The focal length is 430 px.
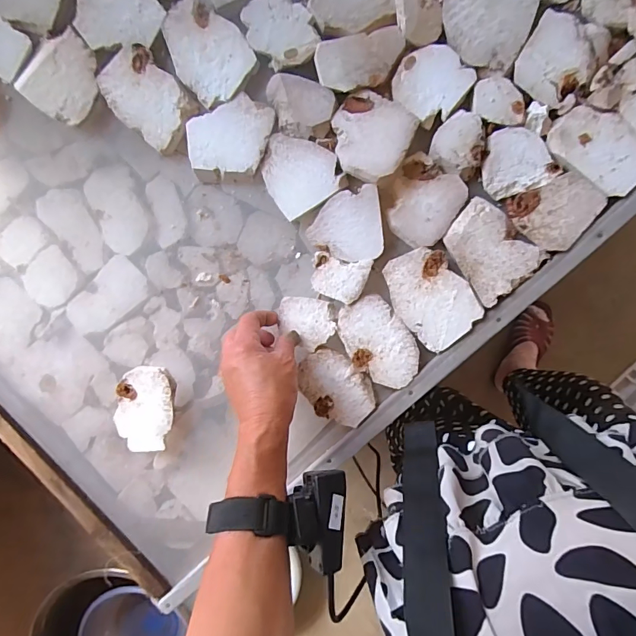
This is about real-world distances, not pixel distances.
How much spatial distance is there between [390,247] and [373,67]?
170mm

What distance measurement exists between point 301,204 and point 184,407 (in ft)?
0.93

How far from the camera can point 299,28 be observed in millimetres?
401

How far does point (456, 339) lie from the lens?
16.48 inches

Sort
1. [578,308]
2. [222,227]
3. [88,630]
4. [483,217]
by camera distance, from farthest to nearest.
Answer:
[88,630], [578,308], [222,227], [483,217]

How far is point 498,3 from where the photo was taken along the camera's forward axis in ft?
1.27

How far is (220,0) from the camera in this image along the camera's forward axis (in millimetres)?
399

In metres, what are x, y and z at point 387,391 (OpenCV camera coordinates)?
(0.073, 0.078, 0.453)

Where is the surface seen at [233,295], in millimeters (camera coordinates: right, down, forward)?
(-100, -28, 509)

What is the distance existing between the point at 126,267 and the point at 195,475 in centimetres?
27.3

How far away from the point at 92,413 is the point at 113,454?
57 mm

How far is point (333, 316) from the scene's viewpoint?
0.44 metres

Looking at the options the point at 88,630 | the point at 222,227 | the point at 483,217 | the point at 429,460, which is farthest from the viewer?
the point at 88,630

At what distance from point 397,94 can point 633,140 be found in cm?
22.0

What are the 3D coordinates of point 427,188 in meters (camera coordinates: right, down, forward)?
(0.107, -0.126, 0.412)

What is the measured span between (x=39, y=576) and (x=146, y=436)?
1.14 meters

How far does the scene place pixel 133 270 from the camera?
51.3 centimetres

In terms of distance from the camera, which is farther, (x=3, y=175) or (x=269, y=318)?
(x=3, y=175)

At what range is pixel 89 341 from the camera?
0.53m

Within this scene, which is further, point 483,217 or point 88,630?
point 88,630

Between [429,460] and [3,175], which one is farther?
[3,175]

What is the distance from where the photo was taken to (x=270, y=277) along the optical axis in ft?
1.64

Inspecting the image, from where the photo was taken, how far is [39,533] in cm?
120.3
